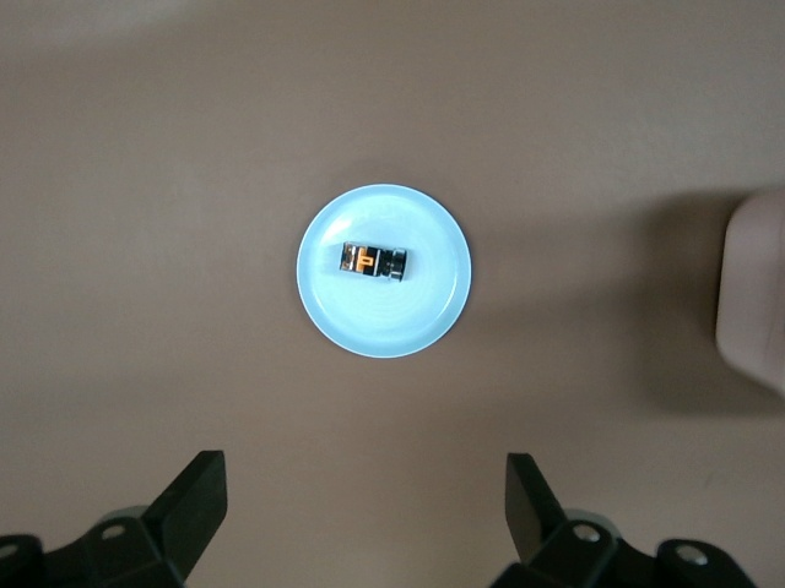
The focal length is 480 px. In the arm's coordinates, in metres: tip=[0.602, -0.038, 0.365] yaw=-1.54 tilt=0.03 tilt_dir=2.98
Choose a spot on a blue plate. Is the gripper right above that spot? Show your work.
Blue plate: pixel (377, 317)
Spot straight below the gripper: (389, 317)
Error right in the picture ≈ -0.014 m
Error up in the picture ≈ -0.001 m
Picture right, in the arm's axes = (cos(yaw), sin(yaw)) = (cos(-1.54), sin(-1.54)) = (0.031, -1.000)
Picture up, in the arm's axes = (-sin(yaw), cos(yaw)) = (1.000, 0.031)
Move = error right × picture right + error up × picture up = -0.014 × (0.031, -1.000) + (-0.001) × (1.000, 0.031) = (-0.001, 0.014) m
Goal = tip + move = (0.602, -0.038) + (-0.001, 0.014) = (0.601, -0.024) m
Length of the move = √((-0.001)² + 0.014²) = 0.014 m
Lined up (within 0.02 m)? 0.014 < 0.02, so yes
